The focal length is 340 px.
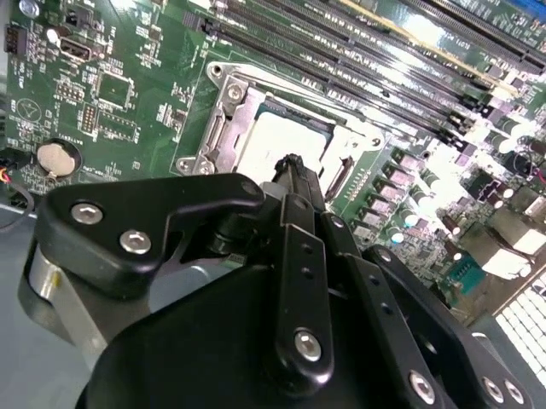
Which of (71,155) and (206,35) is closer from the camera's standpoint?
(206,35)

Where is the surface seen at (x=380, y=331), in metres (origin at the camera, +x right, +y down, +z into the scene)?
(0.025, 0.030, 0.077)

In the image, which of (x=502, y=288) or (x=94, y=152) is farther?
(x=502, y=288)

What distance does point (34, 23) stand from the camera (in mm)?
159

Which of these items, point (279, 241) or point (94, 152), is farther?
point (94, 152)

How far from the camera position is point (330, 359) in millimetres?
65

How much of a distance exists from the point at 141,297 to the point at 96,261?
0.54 inches

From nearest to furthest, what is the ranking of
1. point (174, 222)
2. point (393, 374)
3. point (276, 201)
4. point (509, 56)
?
point (393, 374) → point (174, 222) → point (276, 201) → point (509, 56)

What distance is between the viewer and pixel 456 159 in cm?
19.8

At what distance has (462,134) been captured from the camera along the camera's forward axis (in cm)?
17.6

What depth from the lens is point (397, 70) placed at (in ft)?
0.558

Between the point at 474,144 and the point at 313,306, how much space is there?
0.149m

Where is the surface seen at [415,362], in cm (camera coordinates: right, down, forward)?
(3.1, 3.5, 7.2)

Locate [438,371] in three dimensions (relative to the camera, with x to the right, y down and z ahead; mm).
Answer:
(46, 47, 92)

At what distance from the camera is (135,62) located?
0.168 metres

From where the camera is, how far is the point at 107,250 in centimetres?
6.8

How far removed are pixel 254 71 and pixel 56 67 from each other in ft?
0.328

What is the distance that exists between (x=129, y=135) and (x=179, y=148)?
28 mm

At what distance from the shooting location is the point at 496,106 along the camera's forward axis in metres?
0.164

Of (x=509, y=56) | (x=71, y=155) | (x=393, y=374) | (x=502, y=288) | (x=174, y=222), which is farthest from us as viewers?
(x=502, y=288)

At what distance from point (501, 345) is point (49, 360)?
24.3 cm

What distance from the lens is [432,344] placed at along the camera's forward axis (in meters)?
0.098

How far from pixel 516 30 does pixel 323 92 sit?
0.097m
